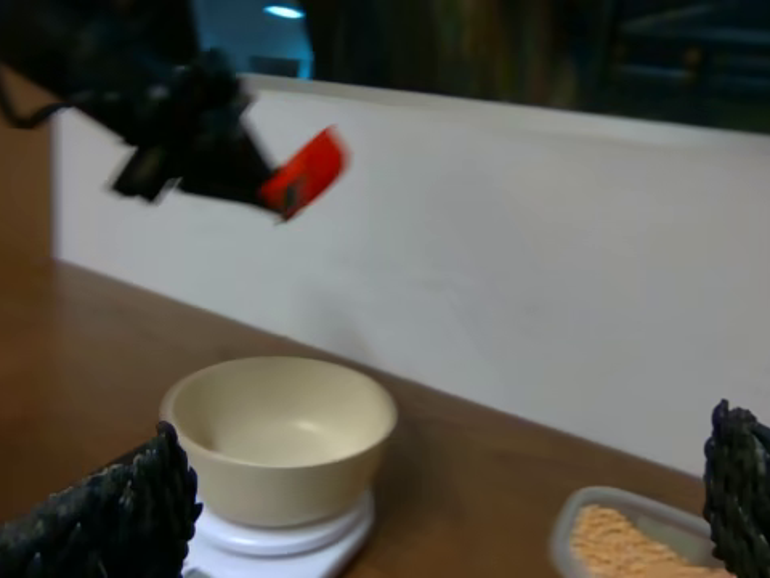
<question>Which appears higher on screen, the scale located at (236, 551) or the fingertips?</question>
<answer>the fingertips</answer>
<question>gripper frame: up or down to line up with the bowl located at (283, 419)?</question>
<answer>down</answer>
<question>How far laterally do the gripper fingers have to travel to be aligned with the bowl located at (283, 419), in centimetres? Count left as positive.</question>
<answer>13.7</answer>
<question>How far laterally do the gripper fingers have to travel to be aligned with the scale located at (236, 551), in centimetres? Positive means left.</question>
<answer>13.4</answer>
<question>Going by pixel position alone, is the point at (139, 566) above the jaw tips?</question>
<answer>no</answer>
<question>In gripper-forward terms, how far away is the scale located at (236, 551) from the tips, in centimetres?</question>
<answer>16.8</answer>
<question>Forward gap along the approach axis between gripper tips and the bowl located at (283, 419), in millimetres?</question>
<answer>295</answer>
